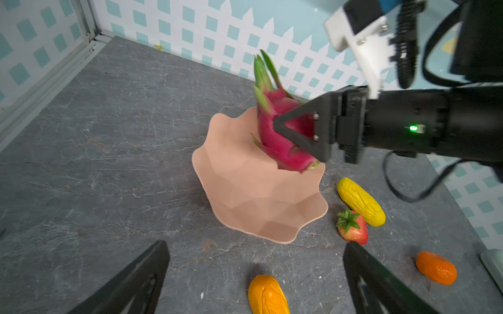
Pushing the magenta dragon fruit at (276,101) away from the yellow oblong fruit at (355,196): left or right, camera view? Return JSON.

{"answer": "left"}

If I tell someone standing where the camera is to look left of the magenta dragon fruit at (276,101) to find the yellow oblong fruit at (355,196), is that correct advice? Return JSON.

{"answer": "no"}

